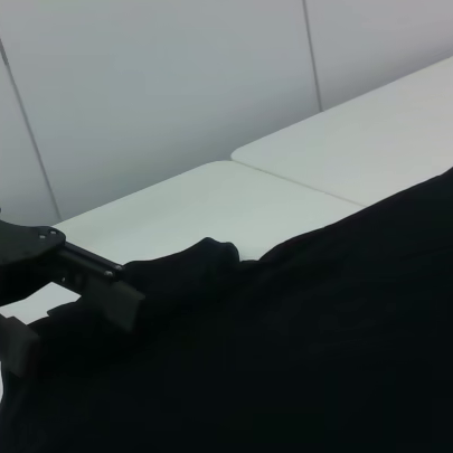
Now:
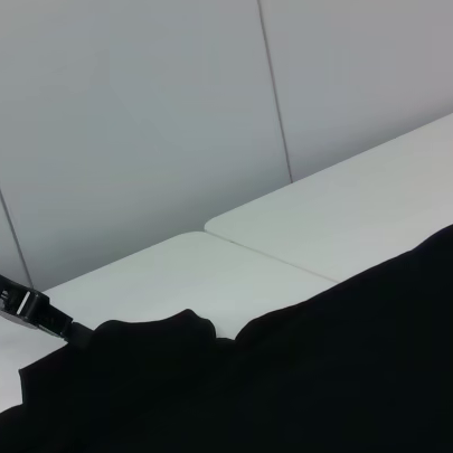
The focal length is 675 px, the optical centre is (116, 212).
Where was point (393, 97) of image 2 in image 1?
[428, 24]
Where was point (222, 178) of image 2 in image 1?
[249, 107]
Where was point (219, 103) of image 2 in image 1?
[249, 29]
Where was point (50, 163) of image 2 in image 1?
[77, 92]
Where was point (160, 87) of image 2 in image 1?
[188, 13]
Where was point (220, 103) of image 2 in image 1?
[250, 29]
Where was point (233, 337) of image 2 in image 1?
[257, 258]
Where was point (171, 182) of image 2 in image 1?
[198, 112]
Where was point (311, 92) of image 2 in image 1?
[344, 18]
